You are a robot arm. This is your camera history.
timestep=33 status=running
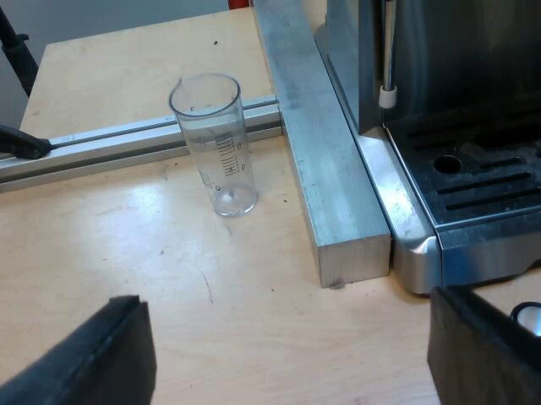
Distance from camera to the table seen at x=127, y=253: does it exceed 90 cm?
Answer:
No.
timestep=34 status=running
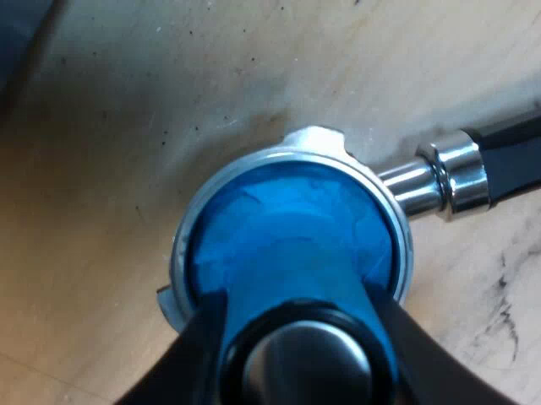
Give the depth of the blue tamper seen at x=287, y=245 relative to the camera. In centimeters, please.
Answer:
10.0 cm, roughly.
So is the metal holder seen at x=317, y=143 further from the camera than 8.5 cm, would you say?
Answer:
Yes.
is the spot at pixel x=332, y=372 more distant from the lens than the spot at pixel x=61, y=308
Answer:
No.
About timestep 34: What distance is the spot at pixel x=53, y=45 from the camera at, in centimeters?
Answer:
14.7 cm or so.
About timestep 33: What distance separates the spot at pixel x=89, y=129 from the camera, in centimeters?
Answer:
Somewhere near 55.4 cm.
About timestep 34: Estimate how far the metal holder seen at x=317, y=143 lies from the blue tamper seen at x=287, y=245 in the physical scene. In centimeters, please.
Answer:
Estimated: 4.0 cm.
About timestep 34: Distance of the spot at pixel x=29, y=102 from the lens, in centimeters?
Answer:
The depth is 14.8 cm.
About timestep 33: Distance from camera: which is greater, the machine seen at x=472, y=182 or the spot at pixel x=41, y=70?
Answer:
It would be the spot at pixel x=41, y=70.
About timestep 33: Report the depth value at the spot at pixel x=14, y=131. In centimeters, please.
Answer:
48.1 cm.
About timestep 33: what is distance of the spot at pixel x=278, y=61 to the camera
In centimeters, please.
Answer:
Somewhere near 50.7 cm.
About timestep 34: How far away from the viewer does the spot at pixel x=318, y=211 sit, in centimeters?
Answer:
Looks like 11.4 cm.
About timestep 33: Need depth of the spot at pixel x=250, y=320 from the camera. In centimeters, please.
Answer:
That's 37.4 cm.
